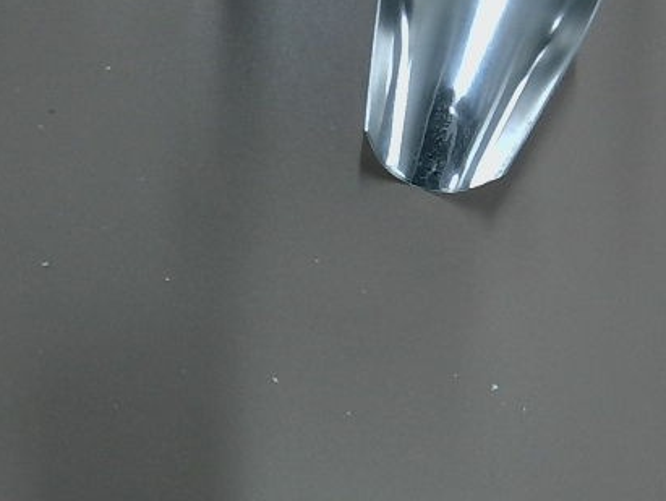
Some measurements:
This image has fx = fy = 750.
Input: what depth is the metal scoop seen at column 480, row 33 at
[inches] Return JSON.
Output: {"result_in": 13.5}
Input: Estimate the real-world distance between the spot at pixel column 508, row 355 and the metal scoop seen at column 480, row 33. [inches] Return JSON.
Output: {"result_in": 5.9}
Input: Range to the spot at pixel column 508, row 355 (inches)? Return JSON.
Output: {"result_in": 13.9}
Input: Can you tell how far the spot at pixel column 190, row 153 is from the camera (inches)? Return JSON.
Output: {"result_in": 14.1}
